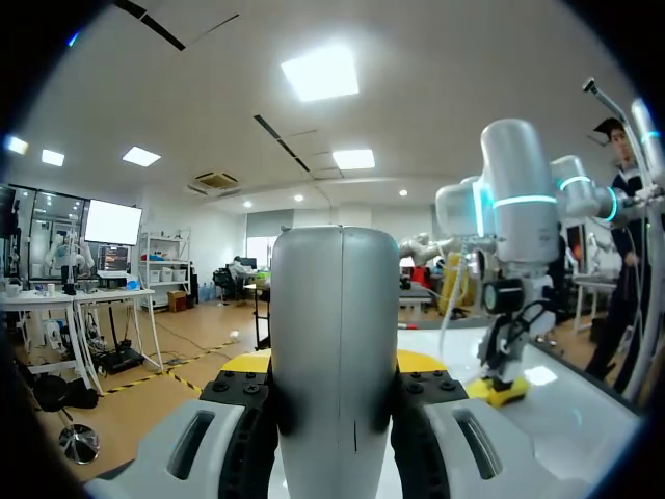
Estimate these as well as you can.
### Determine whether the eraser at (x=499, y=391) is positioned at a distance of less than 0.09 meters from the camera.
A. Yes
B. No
B. No

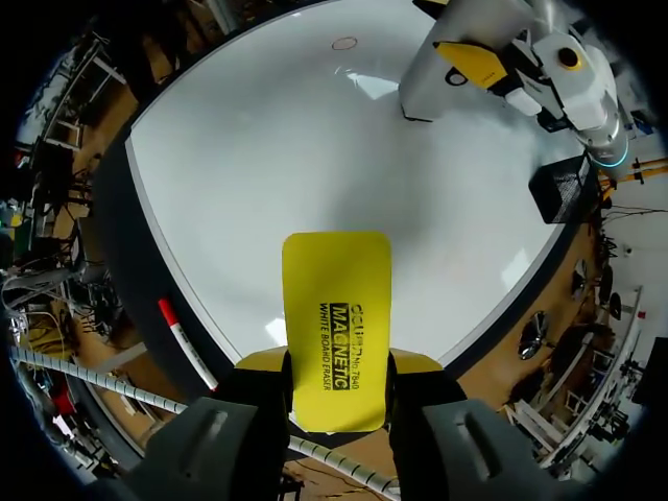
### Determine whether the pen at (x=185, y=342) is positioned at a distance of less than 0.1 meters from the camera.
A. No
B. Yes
A. No

